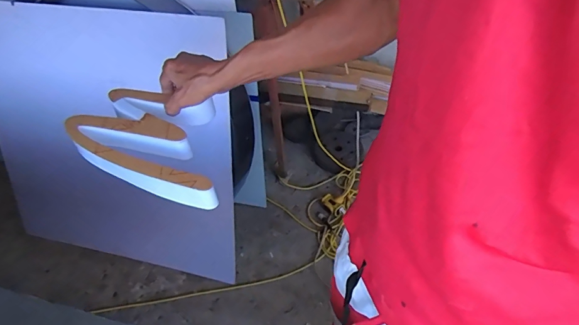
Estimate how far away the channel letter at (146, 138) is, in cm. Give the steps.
Endpoints: (64, 121), (217, 206)
Physical span ~ 25.6 cm
Span in the image = sqrt((217 - 64)**2 + (206 - 121)**2) = 175 px
Focal length ~ 390 px
Depth = focal length * physical span / span in the image = 390 * 25.6 / 175 = 57.1 cm
